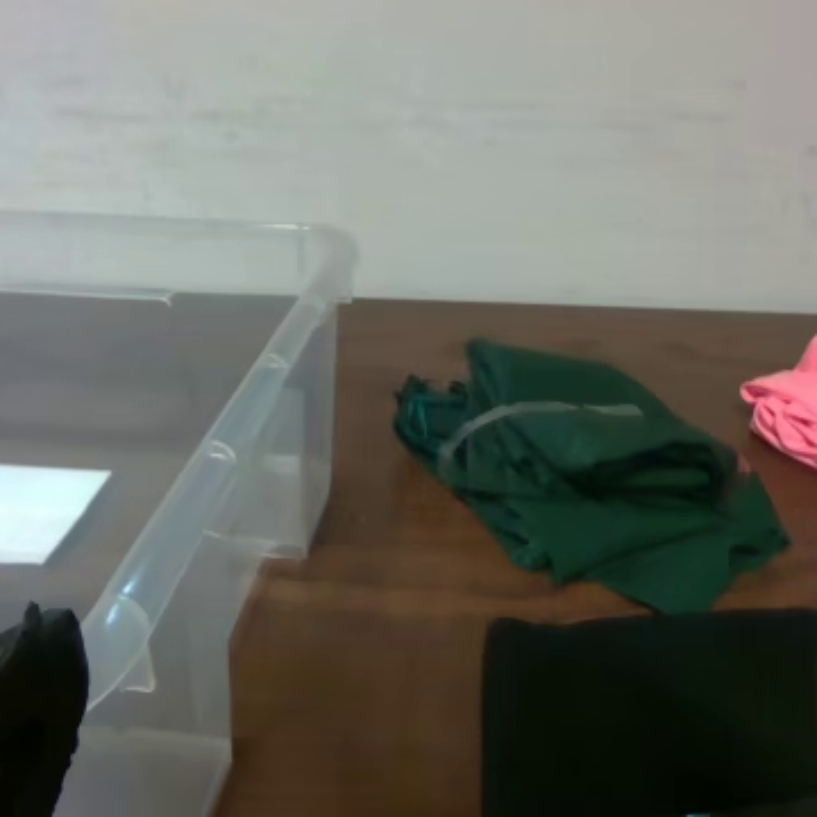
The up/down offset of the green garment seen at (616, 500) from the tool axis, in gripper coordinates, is 116 millimeters down.
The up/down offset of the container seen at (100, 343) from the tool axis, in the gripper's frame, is 57 millimeters down.
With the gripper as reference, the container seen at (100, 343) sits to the left.
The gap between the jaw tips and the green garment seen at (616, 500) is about 268 millimeters.
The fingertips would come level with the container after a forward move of 285 millimeters.
